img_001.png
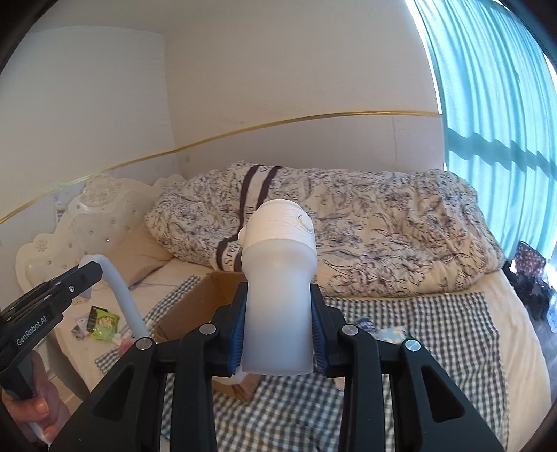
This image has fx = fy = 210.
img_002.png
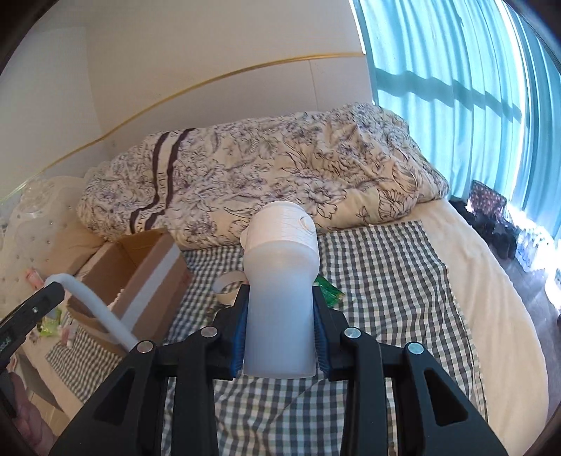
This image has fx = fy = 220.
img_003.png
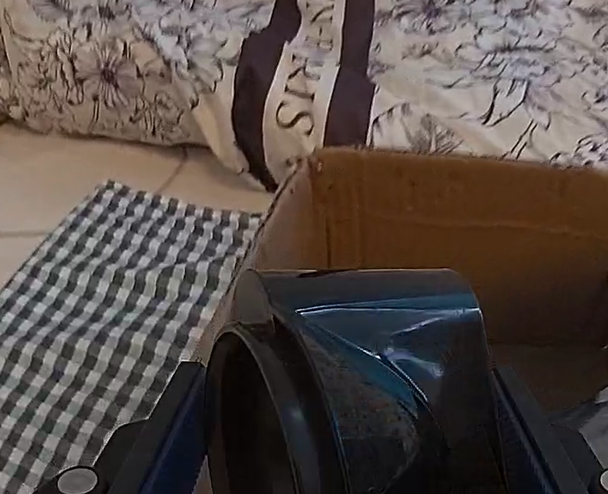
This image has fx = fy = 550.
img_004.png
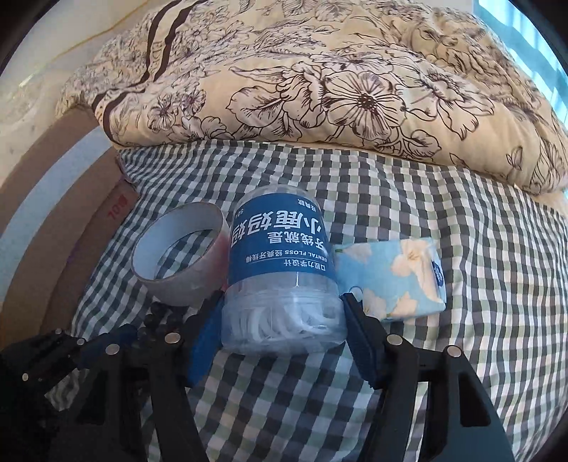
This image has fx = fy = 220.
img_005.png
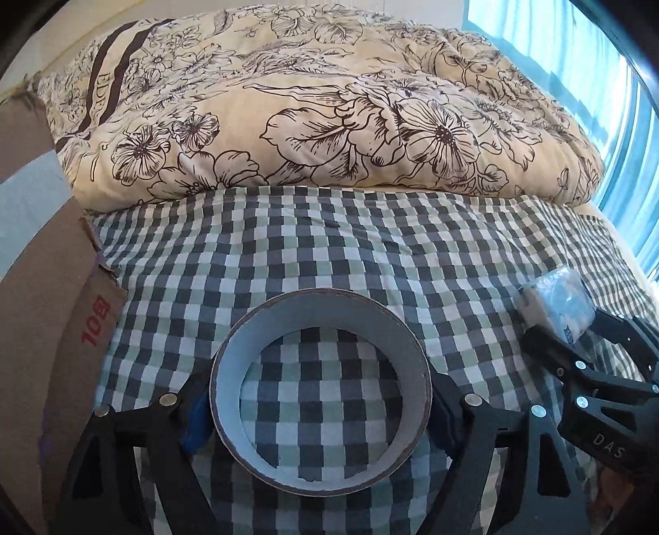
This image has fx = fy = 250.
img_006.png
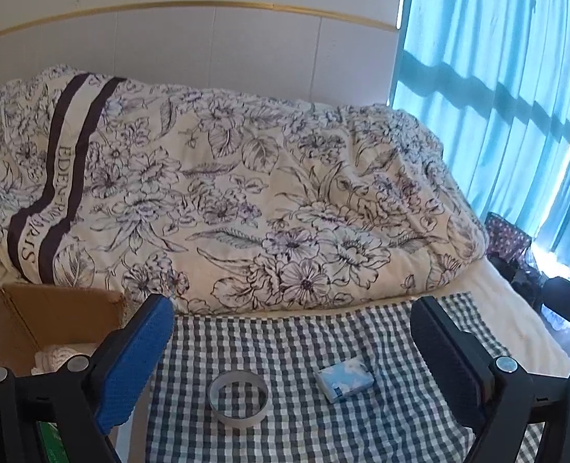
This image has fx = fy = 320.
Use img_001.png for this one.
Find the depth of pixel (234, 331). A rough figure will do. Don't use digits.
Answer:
eight centimetres
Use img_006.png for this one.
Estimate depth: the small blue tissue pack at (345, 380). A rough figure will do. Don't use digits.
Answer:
forty-one centimetres
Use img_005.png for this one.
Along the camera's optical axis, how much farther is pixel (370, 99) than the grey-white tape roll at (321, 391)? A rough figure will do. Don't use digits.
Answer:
seven centimetres
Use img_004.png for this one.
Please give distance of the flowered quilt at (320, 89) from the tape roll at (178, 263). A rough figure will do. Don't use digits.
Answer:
twenty-two centimetres
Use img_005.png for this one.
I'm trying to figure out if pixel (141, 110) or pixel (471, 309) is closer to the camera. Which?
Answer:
pixel (471, 309)
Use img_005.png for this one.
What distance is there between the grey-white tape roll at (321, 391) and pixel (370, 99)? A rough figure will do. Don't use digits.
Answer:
twenty-two centimetres
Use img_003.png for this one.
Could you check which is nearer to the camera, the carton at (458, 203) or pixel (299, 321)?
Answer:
pixel (299, 321)
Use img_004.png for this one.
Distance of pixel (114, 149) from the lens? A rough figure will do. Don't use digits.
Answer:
seventeen centimetres
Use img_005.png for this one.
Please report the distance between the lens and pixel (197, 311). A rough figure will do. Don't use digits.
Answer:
thirteen centimetres
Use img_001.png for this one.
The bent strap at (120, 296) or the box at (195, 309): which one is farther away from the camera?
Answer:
the box
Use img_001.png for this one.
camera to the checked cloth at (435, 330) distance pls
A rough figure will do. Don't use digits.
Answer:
thirty-nine centimetres
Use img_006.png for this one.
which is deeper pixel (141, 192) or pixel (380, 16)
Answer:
pixel (380, 16)
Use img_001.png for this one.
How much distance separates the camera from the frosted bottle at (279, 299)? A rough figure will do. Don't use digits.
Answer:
nine centimetres
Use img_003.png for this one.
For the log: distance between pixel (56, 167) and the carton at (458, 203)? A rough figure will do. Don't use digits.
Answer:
forty-seven centimetres
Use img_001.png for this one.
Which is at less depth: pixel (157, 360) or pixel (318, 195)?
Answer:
pixel (157, 360)
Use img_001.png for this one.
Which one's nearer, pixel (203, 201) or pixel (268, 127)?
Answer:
pixel (203, 201)
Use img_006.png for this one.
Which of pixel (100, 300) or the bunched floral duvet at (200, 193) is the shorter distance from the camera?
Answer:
pixel (100, 300)
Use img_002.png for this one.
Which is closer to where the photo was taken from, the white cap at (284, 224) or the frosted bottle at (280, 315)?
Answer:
the frosted bottle
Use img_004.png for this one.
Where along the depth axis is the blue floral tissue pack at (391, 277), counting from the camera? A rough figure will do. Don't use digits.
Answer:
twelve centimetres
